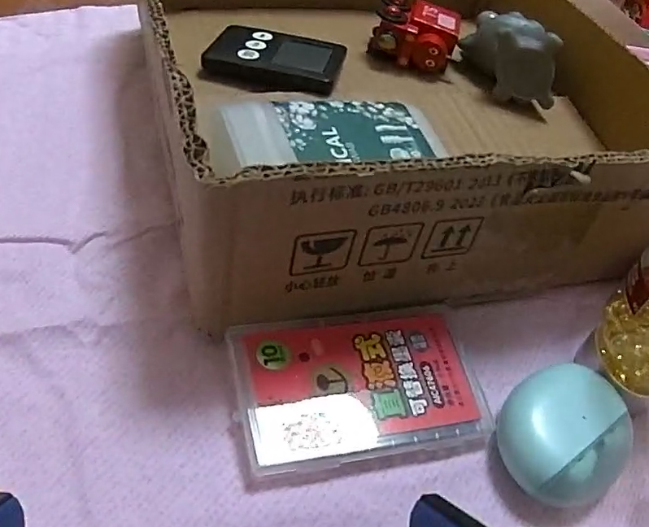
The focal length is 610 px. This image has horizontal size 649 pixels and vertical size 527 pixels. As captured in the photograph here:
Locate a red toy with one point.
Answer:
(415, 32)

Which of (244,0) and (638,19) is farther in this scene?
(638,19)

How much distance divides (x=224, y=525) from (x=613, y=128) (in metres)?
0.292

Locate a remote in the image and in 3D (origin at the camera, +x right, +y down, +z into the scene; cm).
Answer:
[272,57], at (-2.3, -10.6, 29.8)

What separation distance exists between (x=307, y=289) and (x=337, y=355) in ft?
0.081

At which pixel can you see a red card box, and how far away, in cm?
[359,392], 19.7 cm

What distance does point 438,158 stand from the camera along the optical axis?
0.178 m

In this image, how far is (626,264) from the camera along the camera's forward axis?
25.9 centimetres

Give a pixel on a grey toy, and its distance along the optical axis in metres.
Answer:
(512, 57), 0.303 metres

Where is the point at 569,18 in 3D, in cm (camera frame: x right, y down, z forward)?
(15.5, -15.4, 33.2)

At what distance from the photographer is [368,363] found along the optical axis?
0.205 metres

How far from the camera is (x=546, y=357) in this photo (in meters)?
0.235

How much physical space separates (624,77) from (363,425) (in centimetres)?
25.0

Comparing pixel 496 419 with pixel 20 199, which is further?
pixel 20 199

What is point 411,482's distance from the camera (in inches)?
7.42

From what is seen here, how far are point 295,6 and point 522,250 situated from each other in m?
0.241

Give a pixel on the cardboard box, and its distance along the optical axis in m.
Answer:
[387,233], 0.192 m

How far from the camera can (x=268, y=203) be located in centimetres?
16.5

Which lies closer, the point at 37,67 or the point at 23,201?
the point at 23,201

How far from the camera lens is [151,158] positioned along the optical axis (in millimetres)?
268

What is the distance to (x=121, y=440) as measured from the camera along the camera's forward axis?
179 mm

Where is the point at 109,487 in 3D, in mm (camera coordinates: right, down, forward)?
(-65, 68, 168)
